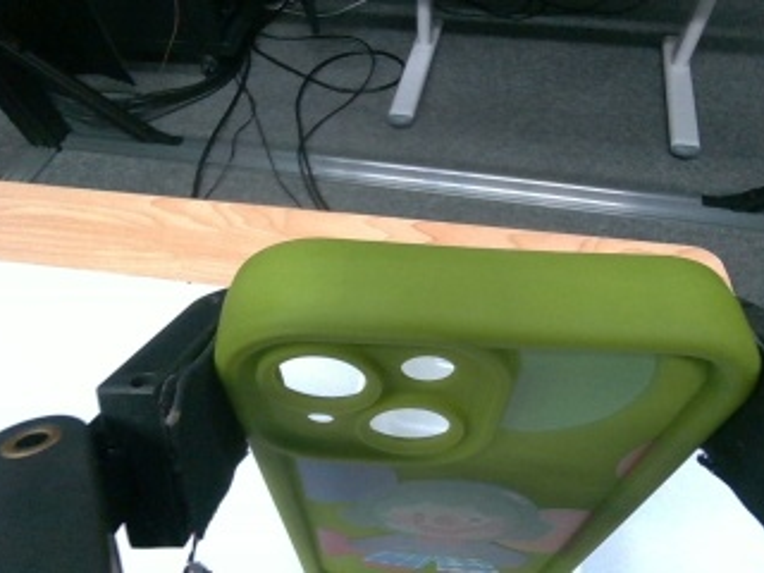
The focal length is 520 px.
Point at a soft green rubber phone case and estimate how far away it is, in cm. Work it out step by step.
Location: (478, 390)
Edges: (232, 401), (714, 425)
Span in the image = sqrt((714 - 232)^2 + (425 - 401)^2) = 483 px
Real span: about 7.1 cm
Depth = focal length * real span / span in the image = 520 * 7.1 / 483 = 7.6 cm
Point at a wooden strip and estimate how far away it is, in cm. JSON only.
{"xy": [165, 237], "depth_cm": 43.7}
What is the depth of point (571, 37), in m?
1.62
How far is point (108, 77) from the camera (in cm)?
139.8
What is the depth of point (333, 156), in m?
1.38
